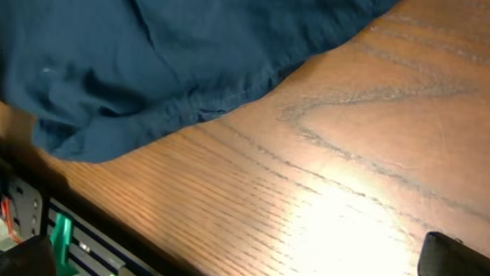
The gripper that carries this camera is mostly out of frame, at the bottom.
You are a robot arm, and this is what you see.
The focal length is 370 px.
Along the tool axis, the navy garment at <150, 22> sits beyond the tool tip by 22.2 cm.
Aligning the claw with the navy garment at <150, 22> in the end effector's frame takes 6.6 cm to the left and 2.8 cm up.
